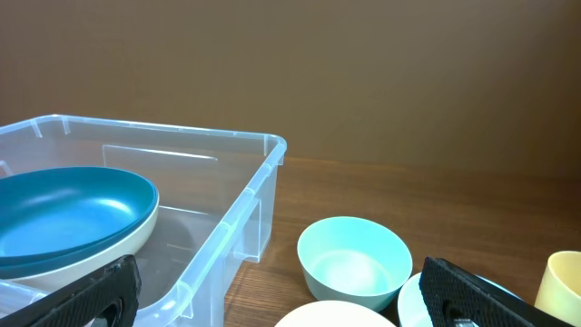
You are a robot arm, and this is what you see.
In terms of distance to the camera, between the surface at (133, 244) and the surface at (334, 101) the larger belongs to the surface at (334, 101).
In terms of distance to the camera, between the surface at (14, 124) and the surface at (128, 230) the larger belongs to the surface at (14, 124).
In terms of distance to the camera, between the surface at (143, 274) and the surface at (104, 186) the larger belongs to the surface at (104, 186).
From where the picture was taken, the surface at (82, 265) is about 27.4 cm away.
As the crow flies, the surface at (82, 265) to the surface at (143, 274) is 7.4 cm.
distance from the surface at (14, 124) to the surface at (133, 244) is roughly 26.1 cm
